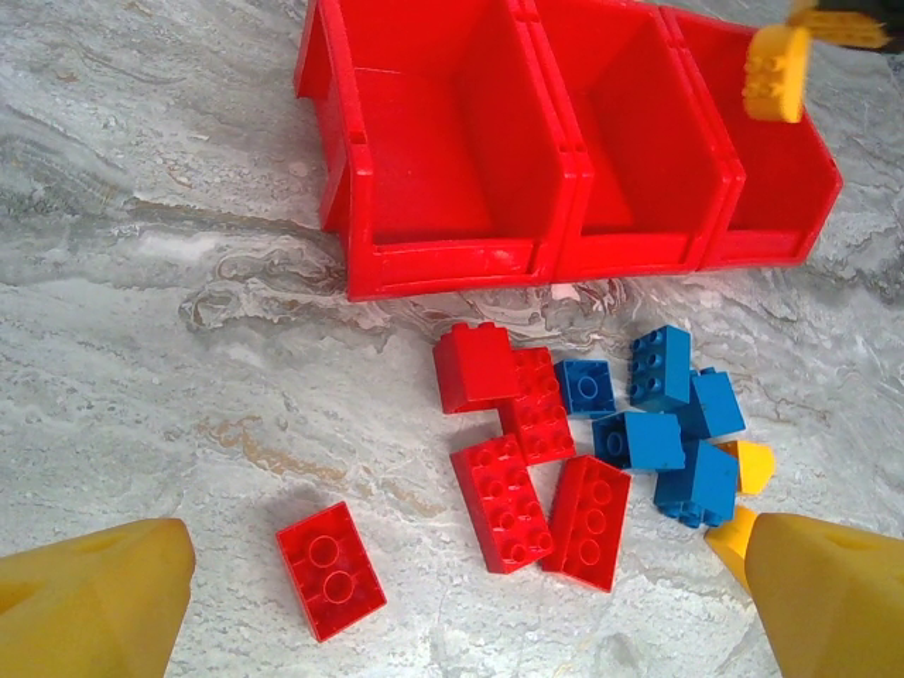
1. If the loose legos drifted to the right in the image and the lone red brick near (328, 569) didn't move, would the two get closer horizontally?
no
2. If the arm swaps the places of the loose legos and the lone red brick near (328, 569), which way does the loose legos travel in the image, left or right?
left
